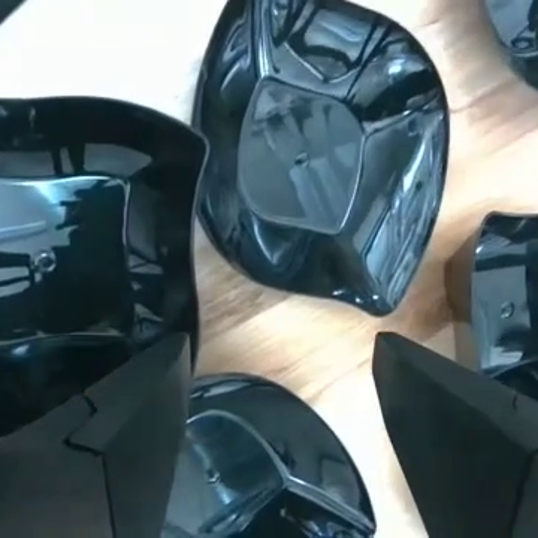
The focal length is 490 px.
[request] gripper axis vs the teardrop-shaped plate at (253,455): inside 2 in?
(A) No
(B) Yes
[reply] (A) No
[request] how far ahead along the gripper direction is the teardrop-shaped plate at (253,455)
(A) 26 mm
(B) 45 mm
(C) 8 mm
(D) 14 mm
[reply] (B) 45 mm
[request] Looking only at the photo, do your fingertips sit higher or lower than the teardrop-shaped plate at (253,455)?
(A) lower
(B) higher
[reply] (B) higher
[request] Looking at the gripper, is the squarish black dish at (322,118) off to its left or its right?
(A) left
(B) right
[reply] (B) right
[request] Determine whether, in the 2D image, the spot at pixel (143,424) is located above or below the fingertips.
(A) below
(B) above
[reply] (A) below
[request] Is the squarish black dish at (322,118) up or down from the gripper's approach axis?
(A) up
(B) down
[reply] (A) up
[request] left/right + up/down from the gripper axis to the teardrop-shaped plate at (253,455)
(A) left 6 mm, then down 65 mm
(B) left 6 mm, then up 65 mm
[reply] (A) left 6 mm, then down 65 mm
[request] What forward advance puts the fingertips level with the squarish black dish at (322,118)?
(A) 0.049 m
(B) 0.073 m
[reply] (B) 0.073 m
